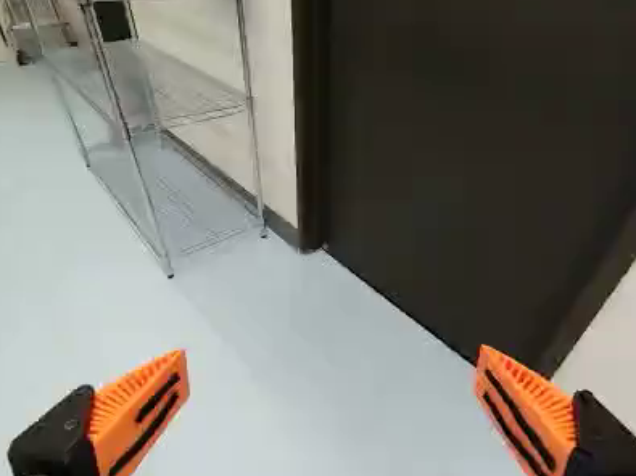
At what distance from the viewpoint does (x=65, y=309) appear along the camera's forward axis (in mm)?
1290

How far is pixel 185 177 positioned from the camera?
201.8cm

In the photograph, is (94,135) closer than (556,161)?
No

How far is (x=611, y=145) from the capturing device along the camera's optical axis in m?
0.66

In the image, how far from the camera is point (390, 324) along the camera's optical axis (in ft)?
4.04

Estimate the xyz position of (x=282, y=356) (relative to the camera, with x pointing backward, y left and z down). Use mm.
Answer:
(-1133, 110, 358)

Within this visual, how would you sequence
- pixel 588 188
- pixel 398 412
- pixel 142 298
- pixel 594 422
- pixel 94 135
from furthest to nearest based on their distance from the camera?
pixel 94 135 > pixel 142 298 > pixel 398 412 > pixel 588 188 > pixel 594 422

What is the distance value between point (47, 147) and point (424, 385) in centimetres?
254.3

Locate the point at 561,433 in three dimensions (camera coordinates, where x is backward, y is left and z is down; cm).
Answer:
(-11.7, -7.7, 6.3)

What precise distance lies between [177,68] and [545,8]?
1.39 m

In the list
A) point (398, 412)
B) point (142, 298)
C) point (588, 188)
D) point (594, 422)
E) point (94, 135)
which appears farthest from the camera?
point (94, 135)

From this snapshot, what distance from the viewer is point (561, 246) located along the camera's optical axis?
0.79m

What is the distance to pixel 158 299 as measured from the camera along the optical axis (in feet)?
4.35

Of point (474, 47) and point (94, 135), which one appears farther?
point (94, 135)

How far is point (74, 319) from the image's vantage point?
1.25 m

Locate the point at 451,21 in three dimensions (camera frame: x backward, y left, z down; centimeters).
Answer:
(-80.9, -26.8, -43.4)

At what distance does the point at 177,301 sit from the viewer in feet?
4.33

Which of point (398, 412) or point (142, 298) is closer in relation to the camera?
point (398, 412)

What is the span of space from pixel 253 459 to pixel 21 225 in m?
1.53

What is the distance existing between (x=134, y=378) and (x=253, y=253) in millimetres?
1406

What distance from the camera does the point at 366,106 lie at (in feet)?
3.57

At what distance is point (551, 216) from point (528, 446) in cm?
77.9

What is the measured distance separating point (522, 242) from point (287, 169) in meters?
0.81
